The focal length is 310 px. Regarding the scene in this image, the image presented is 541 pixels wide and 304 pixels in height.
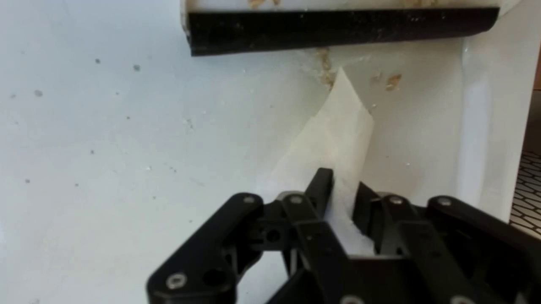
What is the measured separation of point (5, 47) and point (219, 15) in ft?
0.259

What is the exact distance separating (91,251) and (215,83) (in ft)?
0.327

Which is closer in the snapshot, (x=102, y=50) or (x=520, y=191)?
(x=102, y=50)

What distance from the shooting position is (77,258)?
0.147 meters

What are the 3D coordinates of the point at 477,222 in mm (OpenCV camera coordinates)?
(74, 25, 112)

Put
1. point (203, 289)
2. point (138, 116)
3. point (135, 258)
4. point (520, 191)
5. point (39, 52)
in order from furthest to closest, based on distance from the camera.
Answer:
point (520, 191), point (135, 258), point (138, 116), point (39, 52), point (203, 289)

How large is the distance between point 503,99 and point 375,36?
5.86 inches

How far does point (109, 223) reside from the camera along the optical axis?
0.147 meters

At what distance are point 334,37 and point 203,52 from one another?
67 mm

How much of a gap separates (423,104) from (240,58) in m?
0.135

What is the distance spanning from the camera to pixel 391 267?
9.2 centimetres

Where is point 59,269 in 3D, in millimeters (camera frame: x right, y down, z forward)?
(-100, 54, 145)

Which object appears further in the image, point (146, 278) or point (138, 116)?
point (146, 278)

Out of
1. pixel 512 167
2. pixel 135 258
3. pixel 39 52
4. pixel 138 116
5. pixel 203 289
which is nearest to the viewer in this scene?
pixel 203 289

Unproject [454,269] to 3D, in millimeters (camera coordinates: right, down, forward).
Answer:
(48, 31, 81)

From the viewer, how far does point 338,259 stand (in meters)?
0.085

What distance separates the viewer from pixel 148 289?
0.081 meters

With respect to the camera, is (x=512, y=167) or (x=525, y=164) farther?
(x=525, y=164)

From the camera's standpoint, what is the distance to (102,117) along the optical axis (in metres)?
0.131

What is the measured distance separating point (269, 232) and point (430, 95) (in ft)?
0.523

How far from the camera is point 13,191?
127mm

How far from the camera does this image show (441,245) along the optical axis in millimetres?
93

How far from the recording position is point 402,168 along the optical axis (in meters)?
0.222
